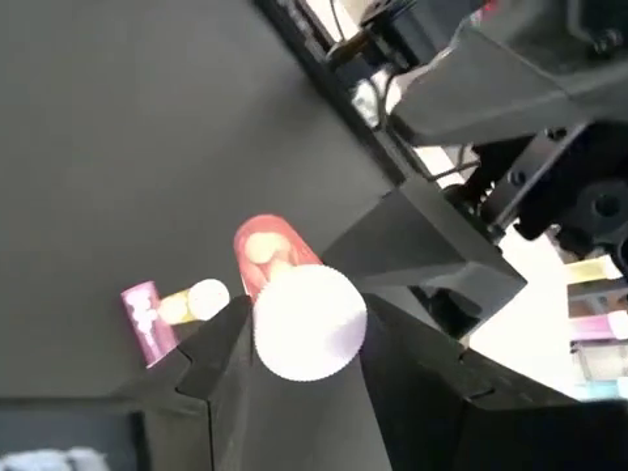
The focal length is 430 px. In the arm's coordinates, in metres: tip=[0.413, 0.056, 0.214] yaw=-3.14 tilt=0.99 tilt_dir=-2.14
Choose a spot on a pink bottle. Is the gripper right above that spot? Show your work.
Pink bottle: pixel (309, 322)
Going straight down, the gripper lands at: (303, 310)
Offset right in the image: about -0.007 m
Offset up in the image: about -0.007 m
Image right, in the arm's axes = (cos(yaw), sin(yaw)) = (cos(-3.14), sin(-3.14)) = (-1.000, -0.002)
Image up, in the arm's axes = (-sin(yaw), cos(yaw)) = (0.002, -1.000)
Move = offset right * image right + offset up * image up = -0.007 * (-1.000, -0.002) + (-0.007) * (0.002, -1.000) = (0.007, 0.007) m
Goal = tip + move = (0.413, 0.056) + (0.007, 0.007) = (0.420, 0.063) m
Distance to move = sqrt(0.007^2 + 0.007^2) = 0.010 m
Lined up (within 0.02 m)? 0.010 < 0.02, so yes
